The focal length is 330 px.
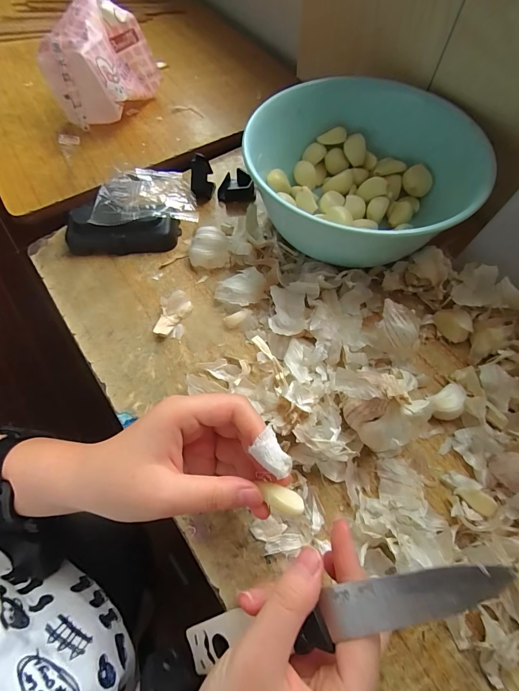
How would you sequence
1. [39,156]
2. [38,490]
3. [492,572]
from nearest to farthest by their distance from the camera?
[492,572] → [38,490] → [39,156]

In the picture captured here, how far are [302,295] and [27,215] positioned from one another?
268mm

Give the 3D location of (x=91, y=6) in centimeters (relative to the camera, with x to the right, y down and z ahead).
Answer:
(-13.9, -28.1, 27.3)

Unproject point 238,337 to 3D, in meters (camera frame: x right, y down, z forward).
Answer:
(-0.018, -0.007, 0.278)

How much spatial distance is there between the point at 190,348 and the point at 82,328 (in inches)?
3.71

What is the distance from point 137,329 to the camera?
11.01 inches

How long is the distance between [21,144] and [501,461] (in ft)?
1.691

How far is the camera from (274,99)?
277mm

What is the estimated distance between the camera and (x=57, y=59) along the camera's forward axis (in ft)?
0.939

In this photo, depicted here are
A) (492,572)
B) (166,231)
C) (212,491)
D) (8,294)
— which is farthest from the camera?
(8,294)

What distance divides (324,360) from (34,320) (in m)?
1.173

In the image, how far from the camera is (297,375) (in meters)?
0.243

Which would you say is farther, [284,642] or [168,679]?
[168,679]

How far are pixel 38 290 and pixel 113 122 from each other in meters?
0.942

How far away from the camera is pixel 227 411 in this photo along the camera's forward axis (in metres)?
0.190

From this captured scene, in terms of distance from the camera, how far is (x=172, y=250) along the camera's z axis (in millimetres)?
310

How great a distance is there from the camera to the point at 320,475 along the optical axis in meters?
0.234

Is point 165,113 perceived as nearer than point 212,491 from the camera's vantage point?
No

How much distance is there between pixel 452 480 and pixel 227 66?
1.551ft

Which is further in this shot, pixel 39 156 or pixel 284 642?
pixel 39 156

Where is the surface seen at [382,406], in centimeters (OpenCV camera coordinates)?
(8.0, 4.0, 21.5)

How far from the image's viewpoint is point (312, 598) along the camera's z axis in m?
0.156

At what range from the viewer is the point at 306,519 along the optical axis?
0.717 feet
